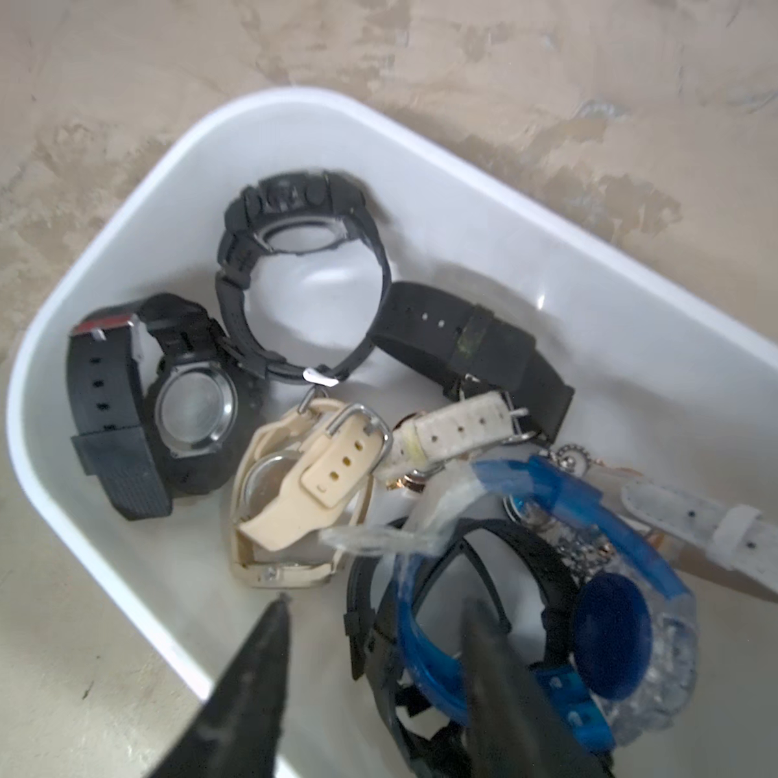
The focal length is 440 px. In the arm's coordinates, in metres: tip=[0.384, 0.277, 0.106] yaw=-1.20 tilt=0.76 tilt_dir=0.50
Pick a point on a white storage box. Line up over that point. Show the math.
White storage box: pixel (697, 406)
Spot straight below the gripper: (394, 606)
Offset right in the picture ≈ 0.103 m
Offset up in the picture ≈ 0.059 m
Picture right, in the arm's axes = (cos(yaw), sin(yaw)) = (cos(-1.20), sin(-1.20)) = (0.362, -0.932)
Picture up, in the arm's axes = (-sin(yaw), cos(yaw)) = (0.932, 0.362)
Move = offset right × picture right + offset up × picture up = 0.103 × (0.362, -0.932) + 0.059 × (0.932, 0.362) = (0.092, -0.075) m
Target = tip + move = (0.384, 0.277) + (0.092, -0.075) = (0.476, 0.202) m
Distance to move = √(0.092² + (-0.075)²) = 0.119 m
Lined up before moving (within 0.02 m)? 0.119 ≥ 0.02, so no
